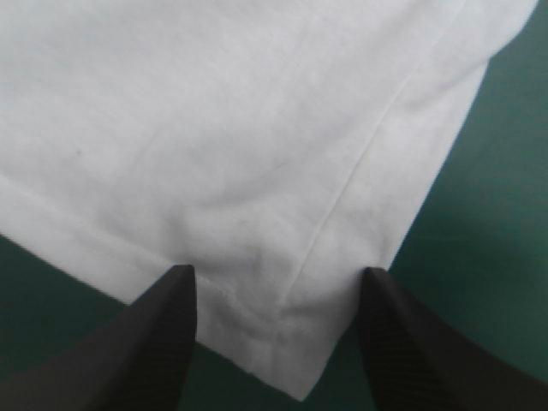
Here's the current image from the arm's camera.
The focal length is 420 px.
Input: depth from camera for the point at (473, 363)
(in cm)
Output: Its depth is about 7.4 cm.
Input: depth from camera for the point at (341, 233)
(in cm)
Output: Its depth is about 11.9 cm.
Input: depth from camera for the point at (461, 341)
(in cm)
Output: Its depth is about 8.2 cm.
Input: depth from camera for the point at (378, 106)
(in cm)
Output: Its depth is about 11.3 cm.
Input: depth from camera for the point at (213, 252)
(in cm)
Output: Its depth is about 12.2 cm.
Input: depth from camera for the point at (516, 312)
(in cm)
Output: Its depth is about 11.5 cm.
